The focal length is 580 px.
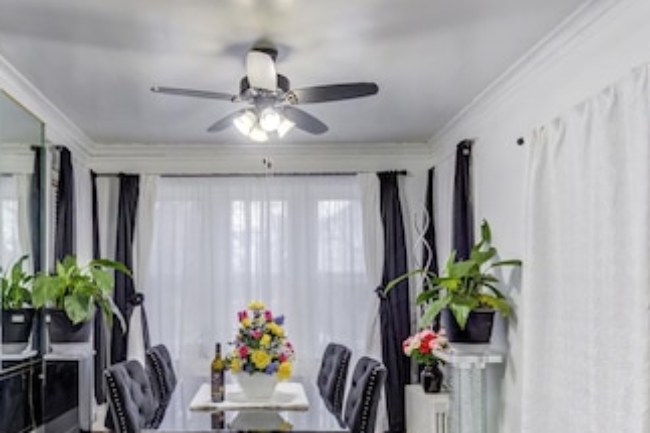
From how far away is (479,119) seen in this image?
15.2 ft

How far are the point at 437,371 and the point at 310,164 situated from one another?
7.28 ft

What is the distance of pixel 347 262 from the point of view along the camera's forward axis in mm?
5458

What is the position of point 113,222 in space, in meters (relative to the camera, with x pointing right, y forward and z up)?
(-2.01, 5.30, -0.06)

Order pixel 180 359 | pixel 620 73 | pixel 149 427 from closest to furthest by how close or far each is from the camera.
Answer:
pixel 149 427 → pixel 620 73 → pixel 180 359

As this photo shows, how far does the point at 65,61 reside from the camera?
11.4ft

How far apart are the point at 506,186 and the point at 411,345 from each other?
1.36 m

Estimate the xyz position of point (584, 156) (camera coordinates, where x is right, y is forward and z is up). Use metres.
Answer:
(1.23, 3.02, 0.27)

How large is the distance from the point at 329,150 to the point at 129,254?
6.90 feet

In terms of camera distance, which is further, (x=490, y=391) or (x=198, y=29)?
(x=490, y=391)

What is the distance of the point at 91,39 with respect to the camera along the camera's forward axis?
317 cm

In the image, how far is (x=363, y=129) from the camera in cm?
516

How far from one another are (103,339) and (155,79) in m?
2.43

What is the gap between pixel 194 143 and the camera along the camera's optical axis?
5391 millimetres

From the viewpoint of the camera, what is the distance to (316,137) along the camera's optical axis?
5.35 metres

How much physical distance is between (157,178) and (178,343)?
1558mm

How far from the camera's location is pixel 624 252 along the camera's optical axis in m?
2.65

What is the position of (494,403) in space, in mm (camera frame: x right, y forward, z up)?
(1206, 4205, -1371)

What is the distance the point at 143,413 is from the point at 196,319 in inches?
95.0

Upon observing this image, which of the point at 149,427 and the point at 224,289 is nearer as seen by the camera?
the point at 149,427

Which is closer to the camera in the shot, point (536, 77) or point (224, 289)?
point (536, 77)

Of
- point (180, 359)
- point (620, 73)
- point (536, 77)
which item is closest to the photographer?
point (620, 73)

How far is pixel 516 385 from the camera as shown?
3.88m
